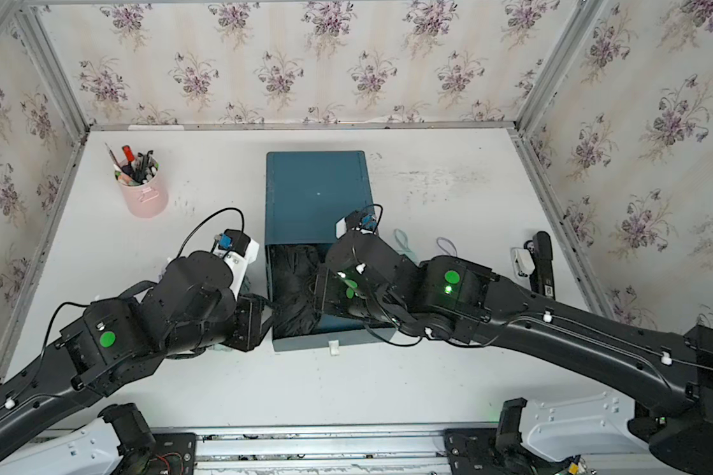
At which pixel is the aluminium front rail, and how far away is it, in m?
(220, 460), 0.762 m
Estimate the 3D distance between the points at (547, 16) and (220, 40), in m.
0.74
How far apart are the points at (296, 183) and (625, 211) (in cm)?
68.2
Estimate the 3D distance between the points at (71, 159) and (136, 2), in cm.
45.9
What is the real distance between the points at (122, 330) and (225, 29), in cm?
77.0
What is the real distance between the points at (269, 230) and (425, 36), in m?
0.63
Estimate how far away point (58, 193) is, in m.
1.15
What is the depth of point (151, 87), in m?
1.18
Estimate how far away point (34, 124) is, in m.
1.07
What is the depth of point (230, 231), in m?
0.62
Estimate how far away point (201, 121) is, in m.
1.26
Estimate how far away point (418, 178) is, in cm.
112.7
